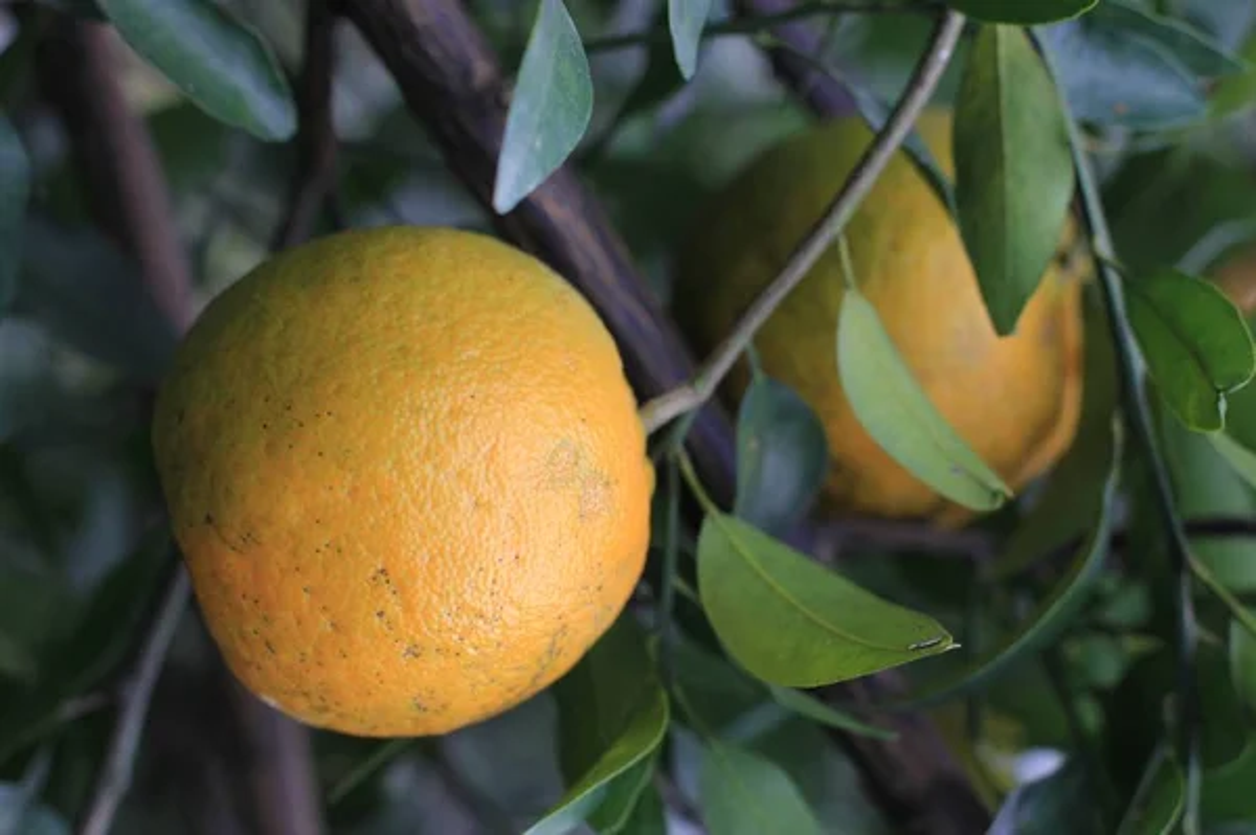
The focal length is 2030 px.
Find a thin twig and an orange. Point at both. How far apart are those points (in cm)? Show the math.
Thin twig: at (817, 231), depth ~ 30.9 cm
Orange: at (405, 480), depth ~ 28.0 cm
Difference in the image plane ~ 7.0 cm
Depth difference = 30.9 - 28.0 = 2.9 cm
Distance = sqrt(difference in the image plane**2 + depth difference**2) = sqrt(7.0**2 + 2.9**2) = 7.6 cm
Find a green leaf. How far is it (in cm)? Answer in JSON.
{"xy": [1010, 170], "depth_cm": 31.8}
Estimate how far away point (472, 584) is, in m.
0.284
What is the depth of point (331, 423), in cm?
28.0
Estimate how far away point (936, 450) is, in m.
0.317
